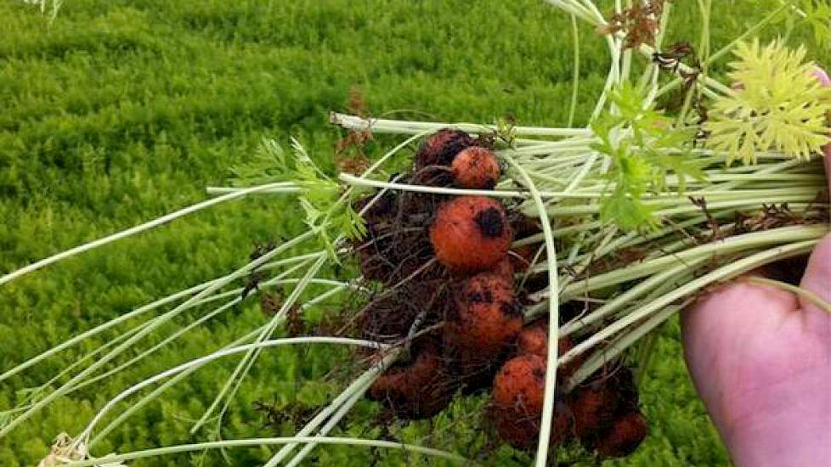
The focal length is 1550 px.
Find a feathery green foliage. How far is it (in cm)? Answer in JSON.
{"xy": [641, 158], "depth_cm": 70.6}
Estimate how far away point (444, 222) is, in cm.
77.7
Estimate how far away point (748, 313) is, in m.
0.769
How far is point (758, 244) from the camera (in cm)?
78.2
